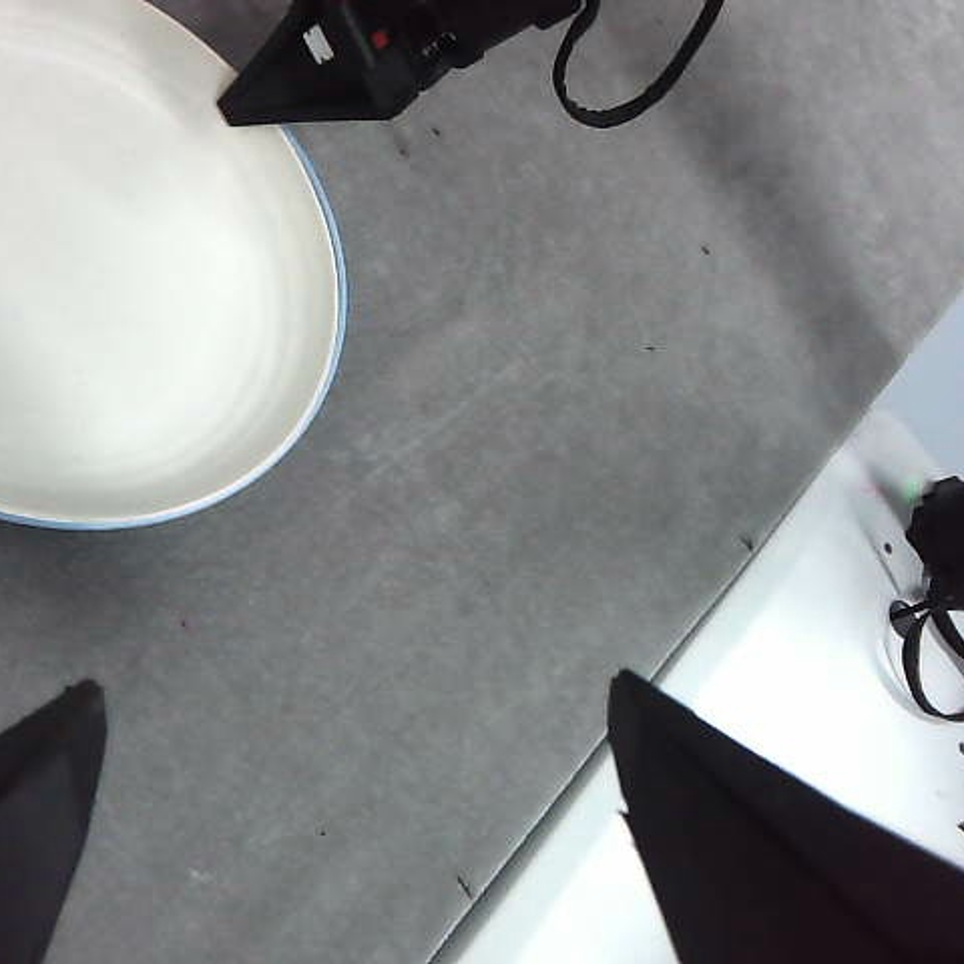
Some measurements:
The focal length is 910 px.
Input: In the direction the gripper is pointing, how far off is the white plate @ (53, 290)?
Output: About 8.6 inches, forward only.
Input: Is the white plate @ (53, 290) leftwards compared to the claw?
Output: yes
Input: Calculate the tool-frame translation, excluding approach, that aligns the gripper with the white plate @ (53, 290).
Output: It's 4.3 inches to the left and 0.9 inches up in the gripper's frame.
